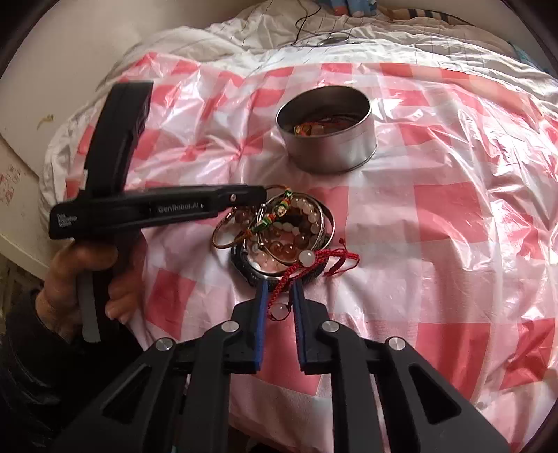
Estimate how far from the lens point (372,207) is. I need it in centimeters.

16.1

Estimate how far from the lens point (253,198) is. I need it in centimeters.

16.9

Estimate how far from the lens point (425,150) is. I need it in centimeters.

15.8

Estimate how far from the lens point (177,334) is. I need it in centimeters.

14.9

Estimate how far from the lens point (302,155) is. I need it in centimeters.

19.3

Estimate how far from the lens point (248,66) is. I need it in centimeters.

43.4

